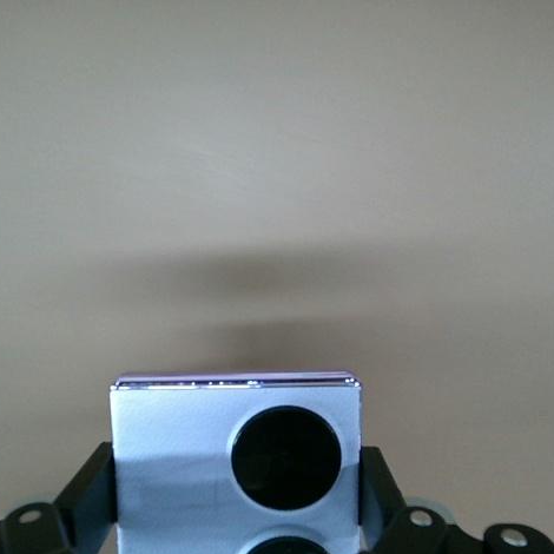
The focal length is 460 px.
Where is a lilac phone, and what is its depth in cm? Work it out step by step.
Position in the image: (238, 468)
Endpoints: (116, 468), (357, 468)
Apparent size = 357 - 116 = 241 px
Physical size ~ 7.2 cm
Distance from the camera = focal length * physical size / apparent size = 460 * 7.2 / 241 = 13.7 cm
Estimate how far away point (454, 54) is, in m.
0.280
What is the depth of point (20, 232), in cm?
28.5
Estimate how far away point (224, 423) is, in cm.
13.3
